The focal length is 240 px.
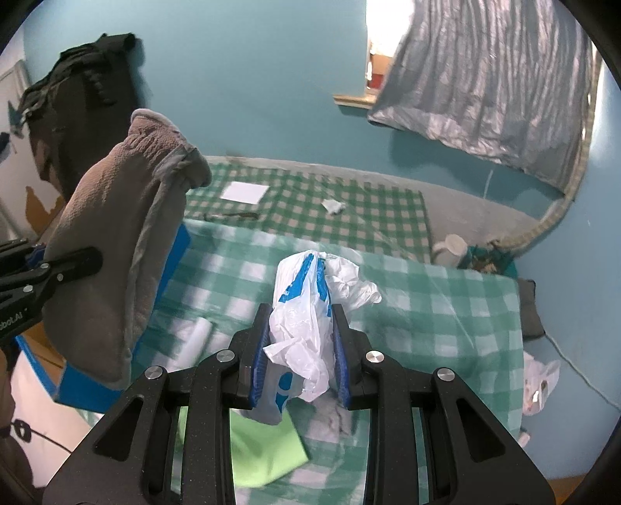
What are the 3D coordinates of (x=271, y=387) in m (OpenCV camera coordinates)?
(-0.014, 0.063, 0.098)

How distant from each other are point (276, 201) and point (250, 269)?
608 millimetres

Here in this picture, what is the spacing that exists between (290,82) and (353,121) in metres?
0.277

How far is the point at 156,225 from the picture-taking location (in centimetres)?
15.0

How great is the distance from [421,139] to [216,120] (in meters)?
0.867

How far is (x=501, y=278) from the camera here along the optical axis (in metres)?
0.288

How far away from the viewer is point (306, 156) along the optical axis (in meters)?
0.969

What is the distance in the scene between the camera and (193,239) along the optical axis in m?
0.370

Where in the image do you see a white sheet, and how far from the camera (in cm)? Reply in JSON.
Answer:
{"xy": [245, 192], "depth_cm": 97.4}

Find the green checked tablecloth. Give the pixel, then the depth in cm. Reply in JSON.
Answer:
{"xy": [446, 311], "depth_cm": 27.7}

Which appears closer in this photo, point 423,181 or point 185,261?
point 185,261

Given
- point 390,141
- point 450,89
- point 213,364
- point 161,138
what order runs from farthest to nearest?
point 390,141 > point 450,89 > point 161,138 > point 213,364

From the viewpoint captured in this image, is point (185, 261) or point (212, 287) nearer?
point (212, 287)

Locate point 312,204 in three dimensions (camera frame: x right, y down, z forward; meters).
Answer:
(0.046, -0.178, 0.901)

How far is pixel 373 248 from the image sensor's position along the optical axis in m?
0.776

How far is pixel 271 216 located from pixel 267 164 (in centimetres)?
33.3

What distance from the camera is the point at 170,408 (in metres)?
0.059

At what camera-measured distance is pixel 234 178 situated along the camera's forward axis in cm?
103.7

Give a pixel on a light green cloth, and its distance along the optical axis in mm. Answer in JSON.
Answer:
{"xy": [264, 455], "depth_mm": 175}

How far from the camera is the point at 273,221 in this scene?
0.840m
